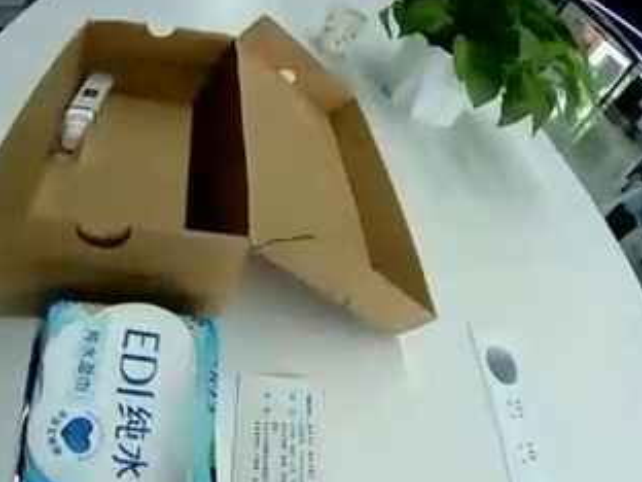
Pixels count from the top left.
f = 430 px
Compute the depth of the spot at (260,163) in camera coordinates. Answer in centimeters. Leave out the unit.
28.1

Depth of the spot at (151,377) from the viewer (centimeters)? Leave out the unit.
17.8

How far is the spot at (552,130) from where the picture was taken (centimeters)? Leave out the unit.
456.4

